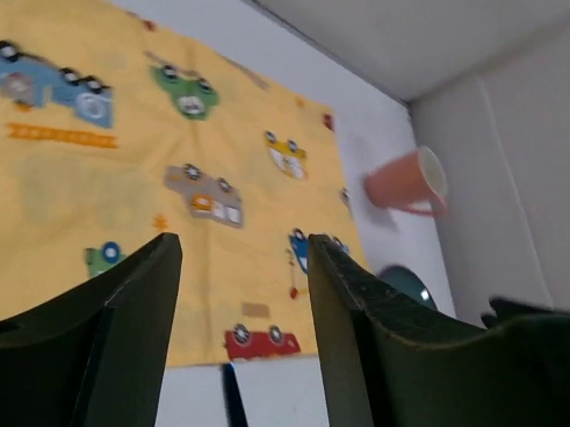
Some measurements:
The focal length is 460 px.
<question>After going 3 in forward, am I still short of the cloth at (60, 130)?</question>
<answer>Yes.</answer>
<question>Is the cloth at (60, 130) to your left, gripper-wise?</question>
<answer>Yes.</answer>
